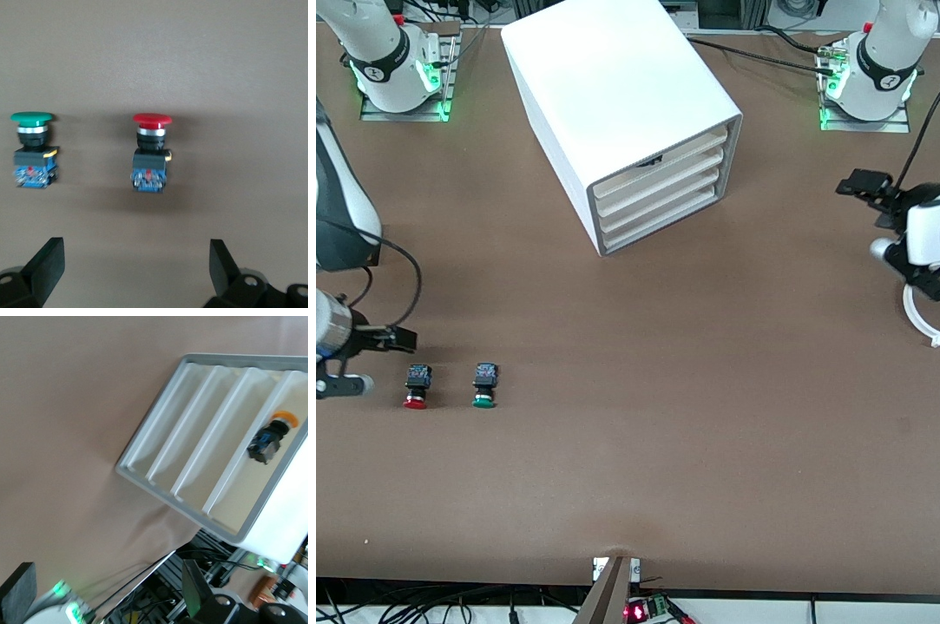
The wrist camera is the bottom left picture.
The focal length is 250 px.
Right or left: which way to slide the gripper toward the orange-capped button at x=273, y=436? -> Right, I think.
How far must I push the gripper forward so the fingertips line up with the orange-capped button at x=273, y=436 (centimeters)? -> It's 20.7 cm.
